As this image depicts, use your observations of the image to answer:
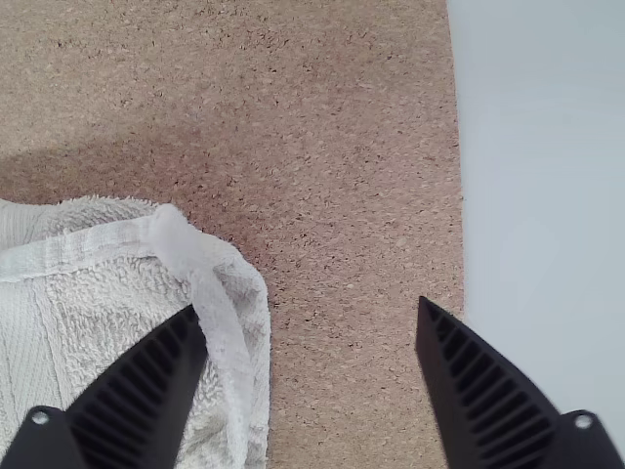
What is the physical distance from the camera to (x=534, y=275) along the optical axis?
16.6cm

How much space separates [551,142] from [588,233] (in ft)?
0.113

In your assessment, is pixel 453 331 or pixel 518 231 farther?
pixel 518 231

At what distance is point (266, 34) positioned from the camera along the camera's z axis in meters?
0.159

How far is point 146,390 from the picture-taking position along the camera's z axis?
0.103 meters

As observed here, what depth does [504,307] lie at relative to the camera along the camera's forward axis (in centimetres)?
16.6

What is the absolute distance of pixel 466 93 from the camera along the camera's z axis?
0.164 metres

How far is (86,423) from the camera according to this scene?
3.35 inches

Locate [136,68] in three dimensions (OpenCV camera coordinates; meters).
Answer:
(-0.059, -0.057, 0.156)

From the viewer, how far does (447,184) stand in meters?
0.163

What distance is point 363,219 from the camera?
162 mm

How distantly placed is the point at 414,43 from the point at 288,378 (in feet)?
0.374

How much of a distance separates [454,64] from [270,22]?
2.43 inches

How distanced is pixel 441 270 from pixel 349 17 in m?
0.086

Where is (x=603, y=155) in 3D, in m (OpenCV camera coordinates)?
(0.103, -0.033, 0.167)

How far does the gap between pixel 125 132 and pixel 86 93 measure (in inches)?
0.85

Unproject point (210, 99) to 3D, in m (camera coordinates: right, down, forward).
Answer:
(-0.034, -0.045, 0.158)

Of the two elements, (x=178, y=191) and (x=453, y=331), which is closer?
(x=453, y=331)

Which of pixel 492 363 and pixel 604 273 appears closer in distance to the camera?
pixel 492 363

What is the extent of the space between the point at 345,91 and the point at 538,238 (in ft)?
0.260

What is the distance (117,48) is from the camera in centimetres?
15.6
